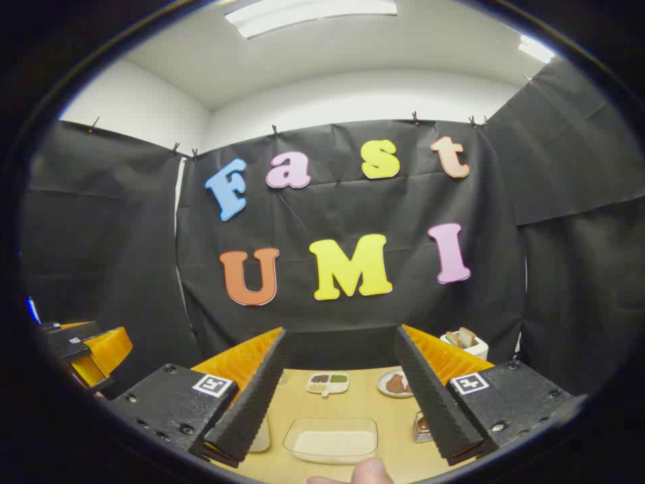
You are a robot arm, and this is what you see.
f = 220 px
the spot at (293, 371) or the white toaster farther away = the spot at (293, 371)
